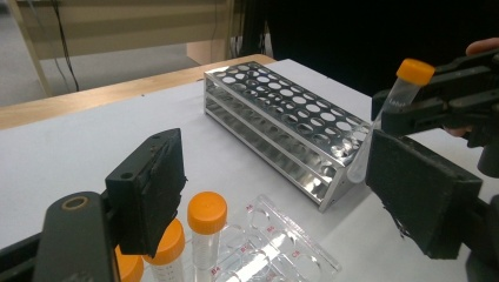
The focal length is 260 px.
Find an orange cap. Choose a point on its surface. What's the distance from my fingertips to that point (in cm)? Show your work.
Where the fingertips would meet: at (272, 145), depth ~ 11.2 cm
Orange cap: at (206, 208), depth ~ 13.2 cm
Ahead = object depth - fingertip depth = 13.2 - 11.2 = 2.0 cm
Right of the fingertips ~ -3.2 cm
Down from the fingertips ~ 3.3 cm
Distance = sqrt(ahead**2 + right**2 + down**2) = sqrt(2.0**2 + (-3.2)**2 + 3.3**2) = 5.0 cm
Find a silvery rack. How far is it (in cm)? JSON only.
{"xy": [305, 135], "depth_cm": 28.0}
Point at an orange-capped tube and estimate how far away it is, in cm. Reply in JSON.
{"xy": [167, 266], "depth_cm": 12.2}
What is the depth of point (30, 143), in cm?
32.0
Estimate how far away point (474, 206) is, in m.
0.06
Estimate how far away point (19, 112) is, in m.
0.40
